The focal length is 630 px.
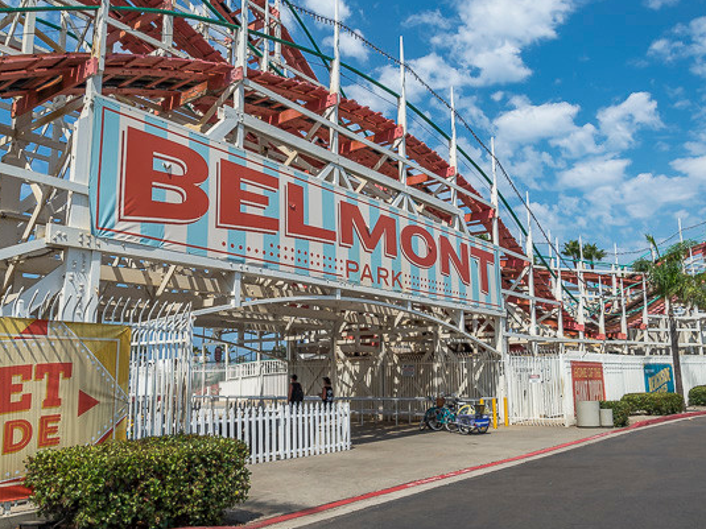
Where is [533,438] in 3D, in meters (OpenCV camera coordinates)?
(4.96, 4.78, 17.08)

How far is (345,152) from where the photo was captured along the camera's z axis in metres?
20.2

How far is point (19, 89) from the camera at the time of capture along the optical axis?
39.8 feet

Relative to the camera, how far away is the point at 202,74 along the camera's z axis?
46.8ft

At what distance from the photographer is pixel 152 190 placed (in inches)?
451

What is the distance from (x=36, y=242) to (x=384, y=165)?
1437 centimetres

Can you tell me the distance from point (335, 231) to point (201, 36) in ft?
27.4

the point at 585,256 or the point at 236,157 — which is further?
the point at 585,256

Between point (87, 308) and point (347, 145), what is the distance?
40.9 ft

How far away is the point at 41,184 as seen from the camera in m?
10.1

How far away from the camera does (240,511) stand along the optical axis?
333 inches

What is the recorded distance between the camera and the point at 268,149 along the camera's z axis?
18.1m

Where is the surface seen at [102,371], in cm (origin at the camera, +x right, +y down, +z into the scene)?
(-328, 140, 831)

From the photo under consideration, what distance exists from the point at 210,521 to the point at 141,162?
663 centimetres

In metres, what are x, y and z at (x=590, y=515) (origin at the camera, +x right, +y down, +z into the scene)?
(2.89, 3.05, 7.56)

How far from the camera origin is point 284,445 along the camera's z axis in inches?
542

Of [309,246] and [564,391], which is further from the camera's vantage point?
[564,391]

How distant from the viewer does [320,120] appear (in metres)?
16.7

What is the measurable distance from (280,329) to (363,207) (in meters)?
6.38

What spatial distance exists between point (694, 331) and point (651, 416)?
65.2 ft

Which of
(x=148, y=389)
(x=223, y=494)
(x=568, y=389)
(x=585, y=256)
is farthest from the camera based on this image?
(x=585, y=256)

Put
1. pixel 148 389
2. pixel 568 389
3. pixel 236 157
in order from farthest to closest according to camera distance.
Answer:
pixel 568 389 → pixel 236 157 → pixel 148 389

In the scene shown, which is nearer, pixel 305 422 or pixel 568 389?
pixel 305 422
